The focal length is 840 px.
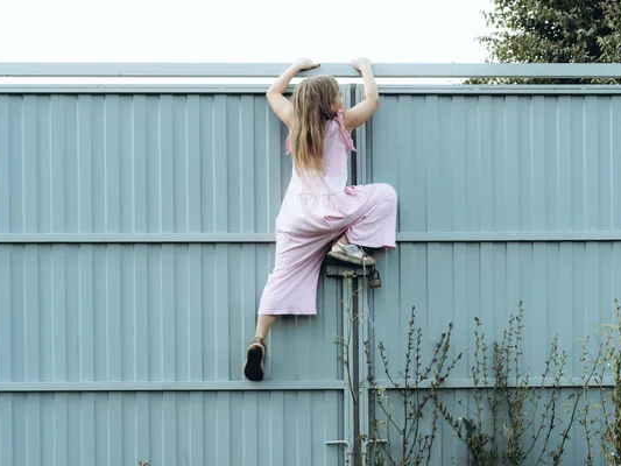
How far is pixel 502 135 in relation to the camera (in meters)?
4.76

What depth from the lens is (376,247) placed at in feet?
15.1

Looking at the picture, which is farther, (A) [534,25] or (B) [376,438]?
(A) [534,25]

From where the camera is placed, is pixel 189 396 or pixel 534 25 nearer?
pixel 189 396

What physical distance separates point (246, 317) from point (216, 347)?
0.24 metres

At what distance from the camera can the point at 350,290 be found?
15.2 feet

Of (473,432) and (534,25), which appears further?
(534,25)

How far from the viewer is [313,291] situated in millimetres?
4621

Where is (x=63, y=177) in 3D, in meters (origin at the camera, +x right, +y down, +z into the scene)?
(-1.36, -0.31, 4.65)

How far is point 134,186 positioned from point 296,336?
1.22 meters

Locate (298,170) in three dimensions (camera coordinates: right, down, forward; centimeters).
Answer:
(-6, -34, 452)

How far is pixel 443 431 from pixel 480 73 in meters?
2.00

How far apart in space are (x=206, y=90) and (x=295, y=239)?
0.97 metres

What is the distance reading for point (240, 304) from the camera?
4674 millimetres

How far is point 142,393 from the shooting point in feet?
15.3

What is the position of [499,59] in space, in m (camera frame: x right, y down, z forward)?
(3.49, -3.20, 15.53)

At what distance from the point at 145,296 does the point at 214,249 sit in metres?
0.46

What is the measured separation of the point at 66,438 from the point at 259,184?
1758mm

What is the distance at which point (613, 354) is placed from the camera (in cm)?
471

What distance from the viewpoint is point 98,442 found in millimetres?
4660

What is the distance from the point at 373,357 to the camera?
4.68 m
